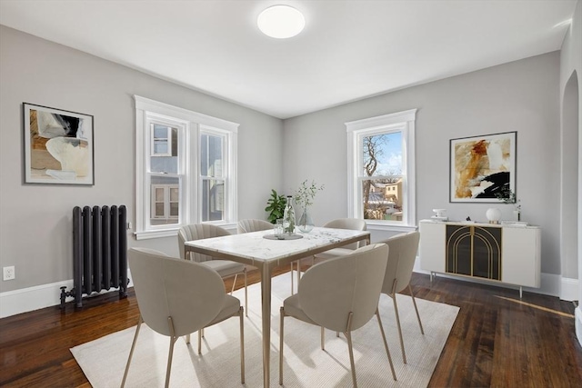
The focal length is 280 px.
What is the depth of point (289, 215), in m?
2.346
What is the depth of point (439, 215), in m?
3.748
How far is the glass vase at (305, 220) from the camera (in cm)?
257.4
